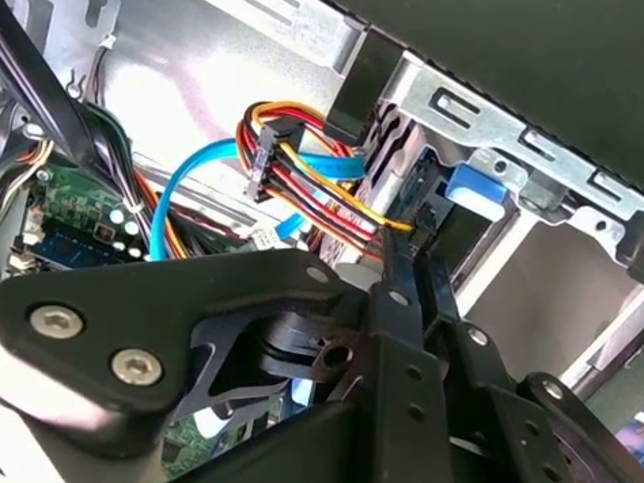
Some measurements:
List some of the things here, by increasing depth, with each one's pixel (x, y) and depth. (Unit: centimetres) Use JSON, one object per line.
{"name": "multicolored power cable", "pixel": [321, 200], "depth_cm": 15.3}
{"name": "green circuit board", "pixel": [71, 197], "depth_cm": 29.8}

